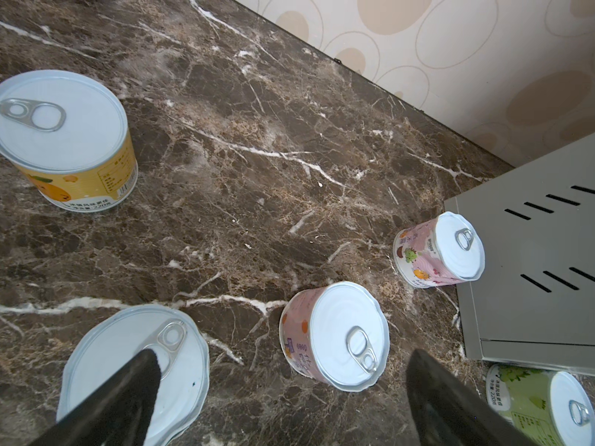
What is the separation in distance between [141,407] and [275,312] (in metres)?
0.16

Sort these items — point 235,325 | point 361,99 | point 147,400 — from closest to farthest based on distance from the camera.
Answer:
point 147,400, point 235,325, point 361,99

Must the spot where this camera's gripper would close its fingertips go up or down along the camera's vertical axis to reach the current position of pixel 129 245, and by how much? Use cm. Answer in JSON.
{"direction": "up", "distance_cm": 3.3}

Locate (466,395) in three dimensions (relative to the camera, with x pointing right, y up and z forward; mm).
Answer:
(47, -45, 73)

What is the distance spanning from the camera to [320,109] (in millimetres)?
356

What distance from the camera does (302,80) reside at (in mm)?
358

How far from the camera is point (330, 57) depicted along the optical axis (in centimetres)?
41.6

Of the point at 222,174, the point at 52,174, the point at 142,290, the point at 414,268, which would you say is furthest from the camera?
the point at 414,268

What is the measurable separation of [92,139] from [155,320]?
0.12 m

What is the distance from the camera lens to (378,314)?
21.5 centimetres

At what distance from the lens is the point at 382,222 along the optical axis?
0.34 m

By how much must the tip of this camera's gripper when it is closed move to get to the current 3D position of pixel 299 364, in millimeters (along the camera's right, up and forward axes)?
(8, -60, 115)

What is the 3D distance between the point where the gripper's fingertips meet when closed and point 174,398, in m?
0.09

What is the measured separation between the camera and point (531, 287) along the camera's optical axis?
28.6 cm

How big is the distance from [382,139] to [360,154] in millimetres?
58

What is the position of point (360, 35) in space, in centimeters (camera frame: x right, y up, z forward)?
(10.0, 28.3, 41.0)

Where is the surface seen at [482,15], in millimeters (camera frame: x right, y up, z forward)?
(263, 277, 373)

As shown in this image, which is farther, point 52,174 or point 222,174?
point 222,174

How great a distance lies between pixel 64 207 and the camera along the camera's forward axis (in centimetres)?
18.9

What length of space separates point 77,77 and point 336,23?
0.37 metres

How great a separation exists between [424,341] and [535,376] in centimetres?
11.8

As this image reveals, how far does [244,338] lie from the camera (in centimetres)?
22.0

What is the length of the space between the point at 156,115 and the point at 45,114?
10.6 centimetres

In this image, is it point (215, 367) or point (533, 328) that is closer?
point (215, 367)

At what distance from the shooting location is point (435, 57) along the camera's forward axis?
427 mm

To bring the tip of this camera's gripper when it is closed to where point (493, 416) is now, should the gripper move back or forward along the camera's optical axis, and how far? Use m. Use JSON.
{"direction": "back", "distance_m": 0.027}

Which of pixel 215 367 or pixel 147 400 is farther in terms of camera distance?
pixel 215 367
